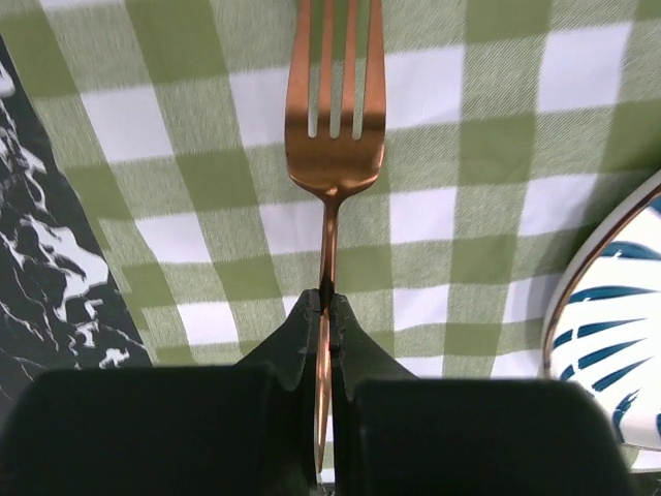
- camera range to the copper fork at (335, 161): 11.8 centimetres
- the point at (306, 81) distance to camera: 11.6 centimetres
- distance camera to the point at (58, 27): 12.2 centimetres
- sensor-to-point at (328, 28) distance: 11.5 centimetres
